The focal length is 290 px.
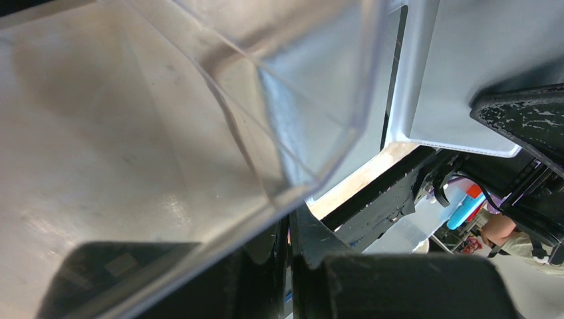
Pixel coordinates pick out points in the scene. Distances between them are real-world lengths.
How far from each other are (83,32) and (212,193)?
2.90 inches

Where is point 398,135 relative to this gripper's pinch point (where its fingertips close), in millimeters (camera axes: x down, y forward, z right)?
(-33, 18, 65)

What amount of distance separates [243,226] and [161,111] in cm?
8.4

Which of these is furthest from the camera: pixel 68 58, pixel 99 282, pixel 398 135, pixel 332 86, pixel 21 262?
pixel 398 135

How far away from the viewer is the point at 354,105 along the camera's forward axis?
0.138 m

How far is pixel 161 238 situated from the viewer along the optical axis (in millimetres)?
117

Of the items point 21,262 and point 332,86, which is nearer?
point 21,262

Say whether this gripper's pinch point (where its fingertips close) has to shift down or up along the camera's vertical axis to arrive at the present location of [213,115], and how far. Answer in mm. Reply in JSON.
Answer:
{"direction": "up", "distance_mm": 34}

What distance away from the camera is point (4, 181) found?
0.226 ft

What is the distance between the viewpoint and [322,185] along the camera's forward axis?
173mm

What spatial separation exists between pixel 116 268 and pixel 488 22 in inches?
6.05

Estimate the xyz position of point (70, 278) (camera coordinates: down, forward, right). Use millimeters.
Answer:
(13, 32, -24)

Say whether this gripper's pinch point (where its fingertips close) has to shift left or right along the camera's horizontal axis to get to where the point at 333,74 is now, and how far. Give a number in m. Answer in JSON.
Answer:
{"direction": "right", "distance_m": 0.019}

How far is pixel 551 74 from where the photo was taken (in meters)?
0.119

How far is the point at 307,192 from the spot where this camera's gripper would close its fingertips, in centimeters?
2.1

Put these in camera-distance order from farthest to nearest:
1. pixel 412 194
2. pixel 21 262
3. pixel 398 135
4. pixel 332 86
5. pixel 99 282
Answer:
pixel 412 194, pixel 398 135, pixel 332 86, pixel 21 262, pixel 99 282

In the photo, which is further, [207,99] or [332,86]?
[332,86]

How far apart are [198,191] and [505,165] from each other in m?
0.342

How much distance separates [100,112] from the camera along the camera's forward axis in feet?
0.239

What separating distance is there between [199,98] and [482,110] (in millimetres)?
125

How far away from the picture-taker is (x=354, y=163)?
181 millimetres

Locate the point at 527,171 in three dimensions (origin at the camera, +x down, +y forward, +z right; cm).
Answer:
(1.2, 30.1, 25.5)

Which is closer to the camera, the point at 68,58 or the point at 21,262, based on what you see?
the point at 68,58

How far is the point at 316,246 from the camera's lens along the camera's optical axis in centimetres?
7.6

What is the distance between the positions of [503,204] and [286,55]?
0.333 metres

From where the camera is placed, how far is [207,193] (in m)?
0.118

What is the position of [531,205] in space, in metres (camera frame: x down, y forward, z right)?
(0.046, 0.289, 0.249)
